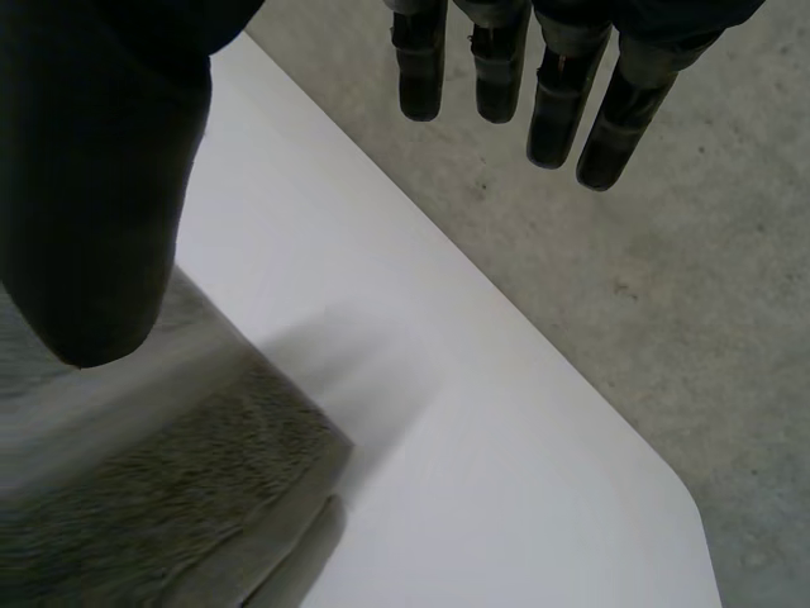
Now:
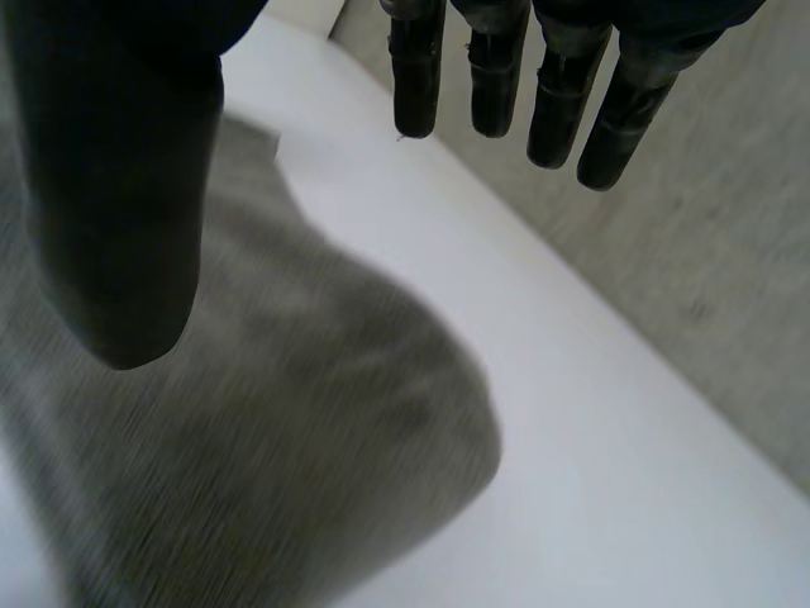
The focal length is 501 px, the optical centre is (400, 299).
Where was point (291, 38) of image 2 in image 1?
out of view
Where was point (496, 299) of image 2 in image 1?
[236, 154]
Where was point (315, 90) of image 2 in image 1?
out of view
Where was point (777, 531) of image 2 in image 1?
[530, 386]
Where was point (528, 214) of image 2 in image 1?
[315, 89]
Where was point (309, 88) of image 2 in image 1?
out of view
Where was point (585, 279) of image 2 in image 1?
[374, 159]
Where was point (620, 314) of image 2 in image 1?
[409, 195]
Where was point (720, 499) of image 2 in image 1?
[476, 359]
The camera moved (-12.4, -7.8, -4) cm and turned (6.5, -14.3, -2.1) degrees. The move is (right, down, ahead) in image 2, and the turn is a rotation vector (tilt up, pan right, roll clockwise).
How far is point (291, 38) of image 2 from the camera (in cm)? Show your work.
Same point in image 1: out of view, so can't triangulate
Depth by eye ≈ 78.3 cm
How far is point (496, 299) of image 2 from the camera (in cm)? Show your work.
Same point in image 1: (236, 154)
Lens distortion: small
Corrected for the turn = (236, 154) rotated by (-6.5, 14.3, 2.1) degrees = (373, 216)
Disparity in x = 373 - 496 = -123 px
Pixels from centre = 373 - 400 = -27 px
Depth = (focal length · move right - pixels from centre · move ahead) / disparity = (501 · (-12.4) - (-27) · (-4)) / (-123) = (-6212.4 - 108) / (-123) = -6320.4 / (-123) = 51.4 cm
